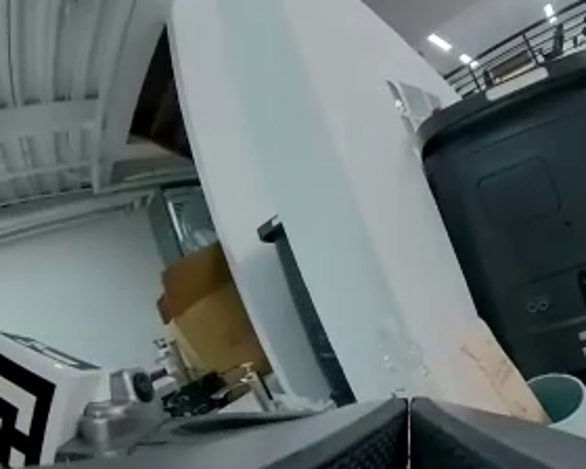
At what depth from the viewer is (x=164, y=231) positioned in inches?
92.34

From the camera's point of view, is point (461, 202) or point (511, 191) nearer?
point (511, 191)

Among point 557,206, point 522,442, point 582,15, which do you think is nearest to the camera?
point 522,442

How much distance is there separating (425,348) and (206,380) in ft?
3.883

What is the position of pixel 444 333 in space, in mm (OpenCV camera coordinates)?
(262, 181, 502)

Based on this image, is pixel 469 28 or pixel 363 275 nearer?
pixel 363 275

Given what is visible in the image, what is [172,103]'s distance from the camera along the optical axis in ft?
8.311

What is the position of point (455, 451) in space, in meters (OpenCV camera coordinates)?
(0.040, 0.060, 0.067)

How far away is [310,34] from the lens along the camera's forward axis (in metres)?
0.543

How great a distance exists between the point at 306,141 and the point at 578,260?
58.6 cm

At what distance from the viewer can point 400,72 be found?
93.90 inches

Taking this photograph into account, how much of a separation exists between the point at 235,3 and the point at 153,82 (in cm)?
188.4

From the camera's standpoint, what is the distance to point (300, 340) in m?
1.341

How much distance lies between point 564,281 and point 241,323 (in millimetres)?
1343

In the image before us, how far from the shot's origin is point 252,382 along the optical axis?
0.818m

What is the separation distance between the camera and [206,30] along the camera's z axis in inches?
61.08

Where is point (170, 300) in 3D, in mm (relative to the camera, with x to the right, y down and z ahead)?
(-528, 270, 1393)

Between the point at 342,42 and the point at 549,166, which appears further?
the point at 342,42

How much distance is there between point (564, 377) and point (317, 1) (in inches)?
30.47

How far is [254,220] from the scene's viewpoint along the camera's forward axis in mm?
1432

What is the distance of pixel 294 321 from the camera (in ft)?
4.447

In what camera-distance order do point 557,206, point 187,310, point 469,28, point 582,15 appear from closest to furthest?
point 557,206 → point 187,310 → point 582,15 → point 469,28

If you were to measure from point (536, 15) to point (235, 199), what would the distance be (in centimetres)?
613.4
